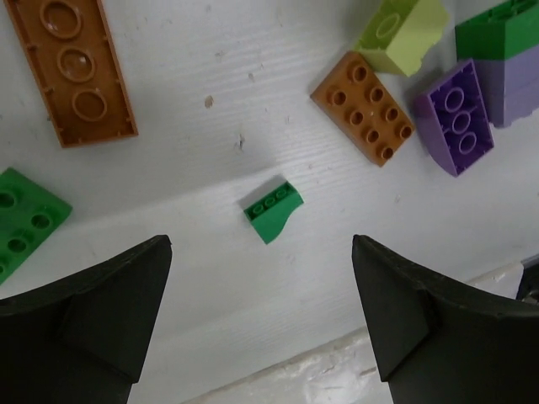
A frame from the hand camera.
Query: Suppose another picture is butted against this photo's left edge. Is the orange-brown studded plate seen at (64,34) nearer that shared border than the opposite edge?
Result: yes
Query: Nudging the orange-brown studded plate seen at (64,34) so it sits further from the image's vertical centre line means moving it which way, left or right?
Result: left
